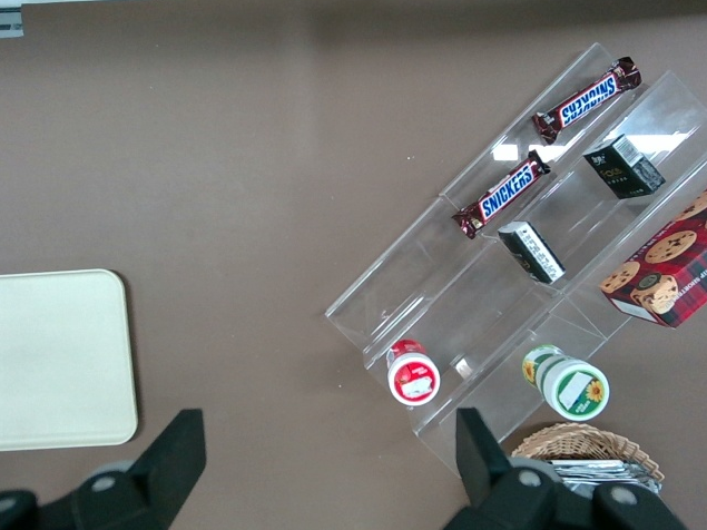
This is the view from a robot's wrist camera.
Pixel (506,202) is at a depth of 52 cm.
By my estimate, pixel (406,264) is 61 cm from the camera.
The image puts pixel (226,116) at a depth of 59 cm.
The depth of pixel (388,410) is 63 cm.
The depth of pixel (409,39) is 59 cm.
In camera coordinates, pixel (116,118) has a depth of 59 cm.
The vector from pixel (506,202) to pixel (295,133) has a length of 29 cm.
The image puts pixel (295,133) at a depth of 59 cm.
